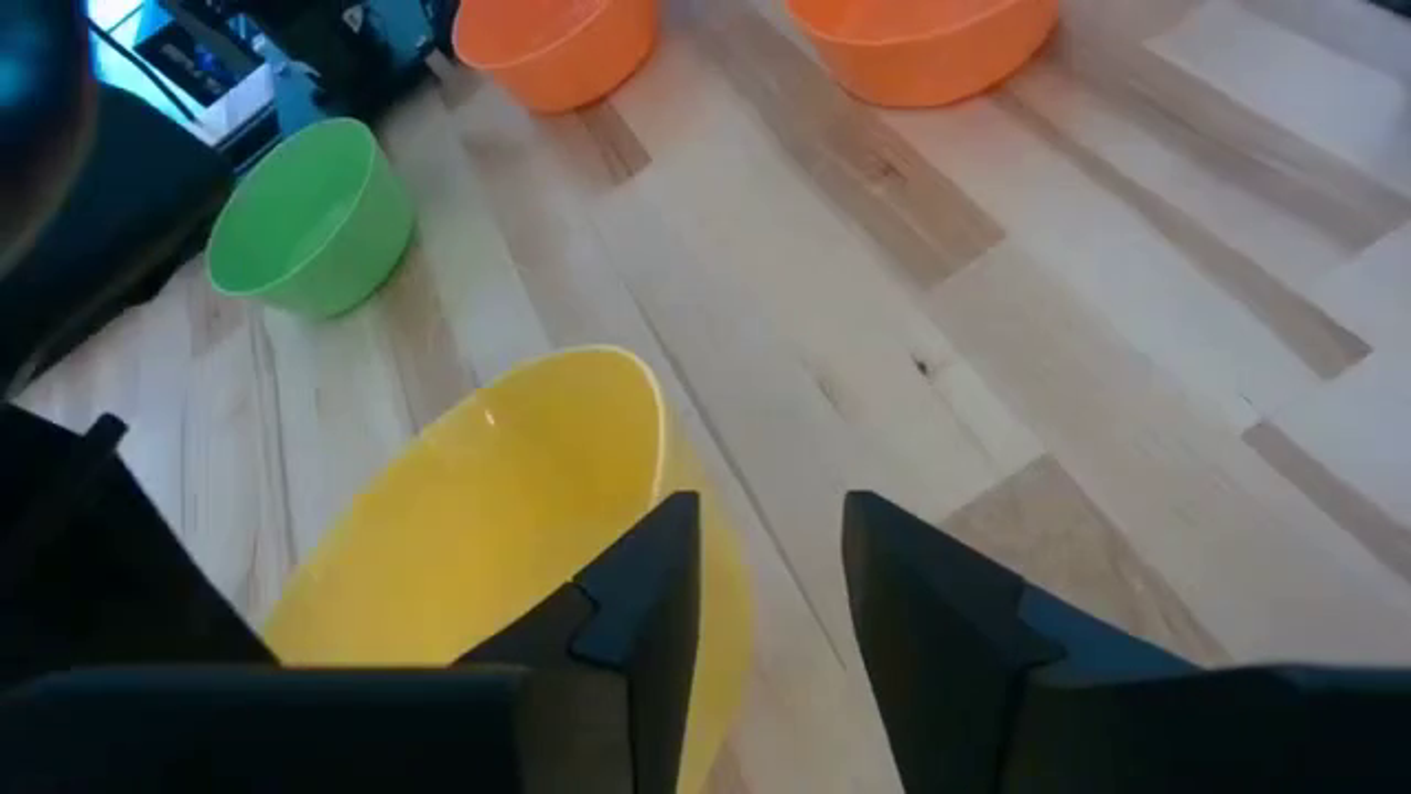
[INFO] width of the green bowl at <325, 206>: 10.1 centimeters
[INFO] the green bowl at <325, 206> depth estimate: 43.8 centimeters
